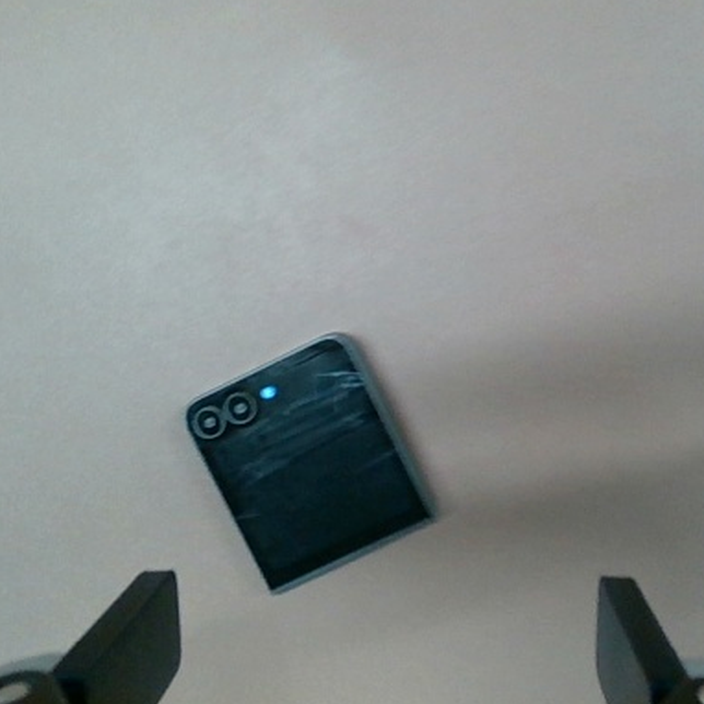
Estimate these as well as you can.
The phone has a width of 8cm.
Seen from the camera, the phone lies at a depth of 29cm.
